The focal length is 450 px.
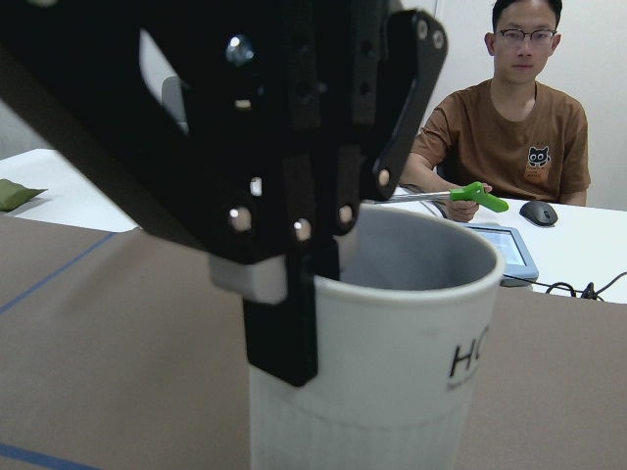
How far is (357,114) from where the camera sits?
0.128 m

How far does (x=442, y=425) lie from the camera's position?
0.163 metres

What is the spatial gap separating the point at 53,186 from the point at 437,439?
4.277 ft

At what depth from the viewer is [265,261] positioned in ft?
0.409

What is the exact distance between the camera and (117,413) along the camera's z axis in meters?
0.426

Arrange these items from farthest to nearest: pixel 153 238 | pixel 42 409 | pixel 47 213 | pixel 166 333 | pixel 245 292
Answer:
pixel 47 213 > pixel 153 238 > pixel 166 333 > pixel 42 409 > pixel 245 292

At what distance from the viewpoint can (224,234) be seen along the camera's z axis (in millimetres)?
114

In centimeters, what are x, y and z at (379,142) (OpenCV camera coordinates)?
(2.1, -3.0, 14.8)

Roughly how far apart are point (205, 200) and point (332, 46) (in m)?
0.054

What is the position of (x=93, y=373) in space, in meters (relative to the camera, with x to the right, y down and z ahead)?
(-0.230, 0.146, 0.471)

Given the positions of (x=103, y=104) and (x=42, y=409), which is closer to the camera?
(x=103, y=104)

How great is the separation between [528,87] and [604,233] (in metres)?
0.503

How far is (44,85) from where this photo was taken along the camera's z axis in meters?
0.080

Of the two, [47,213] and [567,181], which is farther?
[567,181]

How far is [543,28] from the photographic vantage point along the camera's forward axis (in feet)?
3.991

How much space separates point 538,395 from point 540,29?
1.102 m

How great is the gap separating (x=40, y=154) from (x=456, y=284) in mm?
1622

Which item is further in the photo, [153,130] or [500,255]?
[500,255]

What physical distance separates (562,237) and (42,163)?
4.842ft

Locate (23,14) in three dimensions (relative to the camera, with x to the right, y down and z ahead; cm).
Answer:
(-4.8, -3.6, 7.5)

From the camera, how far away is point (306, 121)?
0.117m

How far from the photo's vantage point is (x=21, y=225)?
0.773 m

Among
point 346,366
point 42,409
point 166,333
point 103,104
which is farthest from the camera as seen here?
point 166,333
